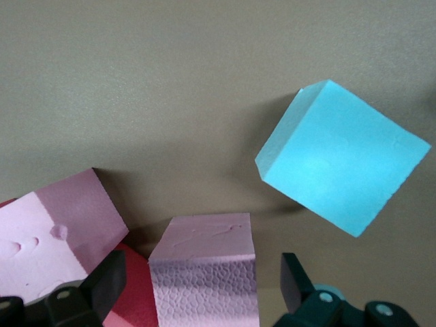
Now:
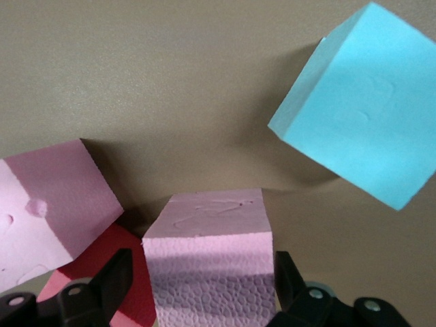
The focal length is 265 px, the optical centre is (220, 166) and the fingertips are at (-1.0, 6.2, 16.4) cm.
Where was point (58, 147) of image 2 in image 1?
[75, 177]
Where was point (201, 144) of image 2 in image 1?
[197, 175]
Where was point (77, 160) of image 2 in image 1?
[90, 188]
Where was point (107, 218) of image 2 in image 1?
[115, 238]
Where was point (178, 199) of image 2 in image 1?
[177, 222]
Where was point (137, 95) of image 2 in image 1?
[143, 132]
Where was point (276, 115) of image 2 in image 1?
[262, 152]
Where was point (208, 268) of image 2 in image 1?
[202, 283]
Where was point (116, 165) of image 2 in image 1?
[122, 191]
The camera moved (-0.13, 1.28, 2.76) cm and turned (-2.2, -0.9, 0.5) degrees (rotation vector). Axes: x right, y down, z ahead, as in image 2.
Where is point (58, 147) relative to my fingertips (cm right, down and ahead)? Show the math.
In image 1: (75, 177)
Lens distortion: small
Without the rotation = (75, 177) rotated by (2.2, 0.9, -0.5) degrees = (81, 168)
Parallax in x = 81 - 58 = 23 px
Pixels from centre = 81 - 220 = -139 px
Depth = (focal length * move right - pixels from centre * move ahead) / parallax = (265 * (-0.13) - (-139) * 2.76) / 23 = (-34.45 - (-383.64)) / 23 = 349.19 / 23 = 15.2 cm
Right of the camera = (x - centre x) * depth / focal length = (58 - 220) * 15.2 / 265 = -9.3 cm
Down from the camera = (y - centre y) * depth / focal length = (147 - 166) * 15.2 / 265 = -1.1 cm
Offset = (right, down, depth) - fingertips = (-9.3, -1.1, 15.2) - (-1.0, 6.2, 16.4) = (-8.3, -7.3, -1.2) cm
Would closing now pinch that exact spot? no
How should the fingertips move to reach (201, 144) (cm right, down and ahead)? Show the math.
In image 1: (197, 175)
Lens distortion: small
Without the rotation = (197, 175) rotated by (2.2, 0.9, -0.5) degrees = (201, 165)
Parallax in y = 165 - 144 = 21 px
Pixels from centre = 165 - 166 = -1 px
Depth = (focal length * move down - pixels from centre * move ahead) / parallax = (265 * 1.28 - (-1) * 2.76) / 21 = (339.2 - (-2.76)) / 21 = 341.96 / 21 = 16.3 cm
Right of the camera = (x - centre x) * depth / focal length = (201 - 220) * 16.3 / 265 = -1.2 cm
Down from the camera = (y - centre y) * depth / focal length = (144 - 166) * 16.3 / 265 = -1.4 cm
Offset = (right, down, depth) - fingertips = (-1.2, -1.4, 16.3) - (-1.0, 6.2, 16.4) = (-0.2, -7.6, -0.1) cm
Would closing now pinch that exact spot? no
